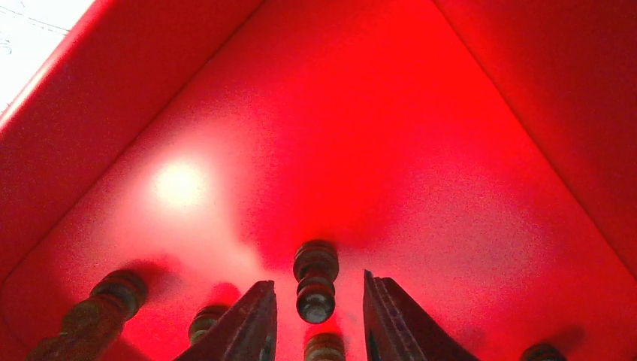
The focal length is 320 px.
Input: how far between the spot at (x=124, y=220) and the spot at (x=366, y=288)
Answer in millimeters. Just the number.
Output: 82
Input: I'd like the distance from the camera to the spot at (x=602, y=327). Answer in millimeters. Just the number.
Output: 120
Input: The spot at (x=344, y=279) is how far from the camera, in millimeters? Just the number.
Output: 114
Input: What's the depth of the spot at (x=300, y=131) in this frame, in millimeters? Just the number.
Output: 99
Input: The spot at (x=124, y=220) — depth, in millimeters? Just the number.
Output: 107
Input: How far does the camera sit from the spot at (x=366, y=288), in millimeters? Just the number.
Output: 91
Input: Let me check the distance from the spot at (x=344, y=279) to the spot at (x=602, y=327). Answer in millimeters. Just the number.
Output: 100
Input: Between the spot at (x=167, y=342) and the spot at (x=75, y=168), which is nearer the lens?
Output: spot at (x=75, y=168)
